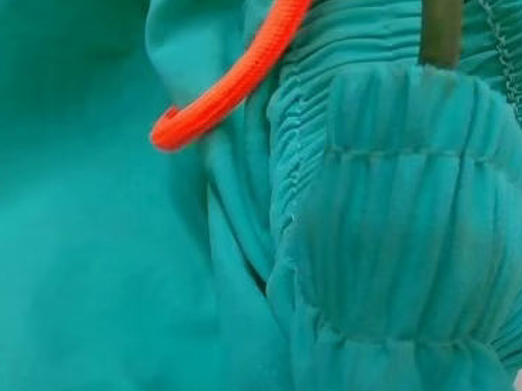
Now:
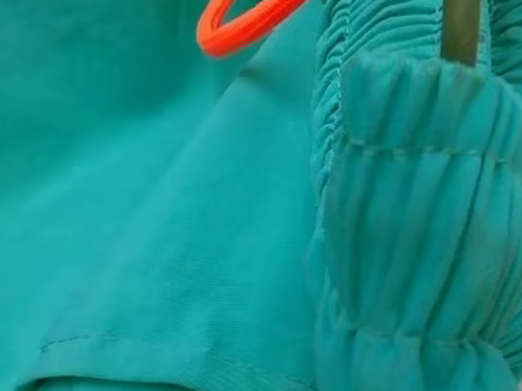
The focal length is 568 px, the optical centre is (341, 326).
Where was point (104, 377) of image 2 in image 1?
out of view
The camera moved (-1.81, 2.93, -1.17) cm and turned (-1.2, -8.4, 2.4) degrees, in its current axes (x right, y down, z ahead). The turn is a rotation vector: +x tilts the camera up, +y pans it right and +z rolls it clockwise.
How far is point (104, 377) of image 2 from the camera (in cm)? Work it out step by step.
In image 1: out of view, so can't triangulate
Estimated depth ≈ 9.5 cm
